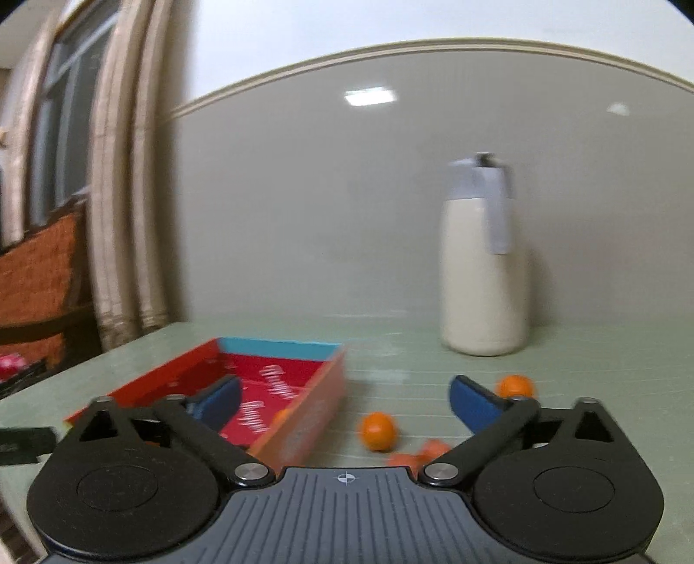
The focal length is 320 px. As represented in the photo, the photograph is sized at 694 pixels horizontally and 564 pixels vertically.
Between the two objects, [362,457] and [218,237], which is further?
[218,237]

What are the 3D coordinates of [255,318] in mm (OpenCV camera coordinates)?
(-192, 45, 681)

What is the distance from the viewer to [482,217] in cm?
36.6

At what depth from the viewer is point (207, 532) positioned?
38 mm

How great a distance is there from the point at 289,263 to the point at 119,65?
2.415 feet

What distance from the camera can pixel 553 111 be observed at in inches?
16.92

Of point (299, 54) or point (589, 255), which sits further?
point (299, 54)

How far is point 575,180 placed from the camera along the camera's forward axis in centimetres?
44.4

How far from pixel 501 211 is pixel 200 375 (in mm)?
391

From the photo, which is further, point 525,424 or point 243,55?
point 243,55

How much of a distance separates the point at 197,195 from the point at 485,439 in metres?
0.77

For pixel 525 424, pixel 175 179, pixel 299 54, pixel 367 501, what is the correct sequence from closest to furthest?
pixel 367 501 < pixel 525 424 < pixel 299 54 < pixel 175 179

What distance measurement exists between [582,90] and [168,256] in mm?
1004

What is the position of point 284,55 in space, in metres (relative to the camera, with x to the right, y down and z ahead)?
(-0.135, -0.542, 0.573)

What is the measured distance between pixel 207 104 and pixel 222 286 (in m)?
0.45

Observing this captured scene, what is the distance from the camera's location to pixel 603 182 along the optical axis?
425 mm

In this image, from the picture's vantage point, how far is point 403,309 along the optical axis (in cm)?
58.4

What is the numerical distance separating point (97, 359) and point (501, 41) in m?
0.96

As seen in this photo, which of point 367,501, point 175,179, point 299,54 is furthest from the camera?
point 175,179

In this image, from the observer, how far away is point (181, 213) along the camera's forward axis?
0.70m

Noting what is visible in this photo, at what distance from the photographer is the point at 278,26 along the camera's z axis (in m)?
0.56

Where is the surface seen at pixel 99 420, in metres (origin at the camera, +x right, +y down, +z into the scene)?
(-0.070, 0.035, 0.068)

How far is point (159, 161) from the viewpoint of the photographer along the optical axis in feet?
2.29
